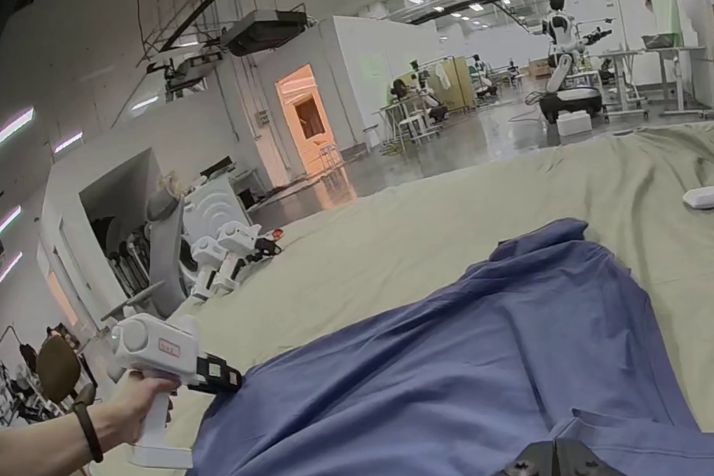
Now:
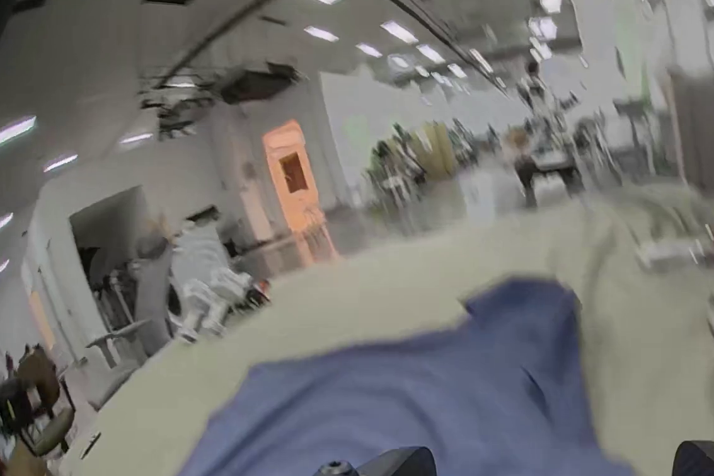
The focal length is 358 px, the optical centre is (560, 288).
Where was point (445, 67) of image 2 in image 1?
[464, 4]
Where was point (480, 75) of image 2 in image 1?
[500, 11]
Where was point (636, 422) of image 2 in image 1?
[698, 396]
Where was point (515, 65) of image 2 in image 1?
[537, 1]
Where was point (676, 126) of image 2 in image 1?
out of view
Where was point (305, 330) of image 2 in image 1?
[321, 280]
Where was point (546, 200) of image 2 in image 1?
[570, 135]
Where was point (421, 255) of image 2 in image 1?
[444, 194]
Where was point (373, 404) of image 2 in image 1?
[395, 365]
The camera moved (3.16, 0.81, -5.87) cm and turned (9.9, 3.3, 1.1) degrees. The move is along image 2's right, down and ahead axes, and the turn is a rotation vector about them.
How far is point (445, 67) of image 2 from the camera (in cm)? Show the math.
In image 1: (464, 4)
Lens distortion: too large to triangulate
Depth by eye ~ 635.7 cm
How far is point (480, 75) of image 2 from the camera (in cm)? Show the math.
In image 1: (500, 11)
Lens distortion: too large to triangulate
Depth by eye ~ 658.6 cm
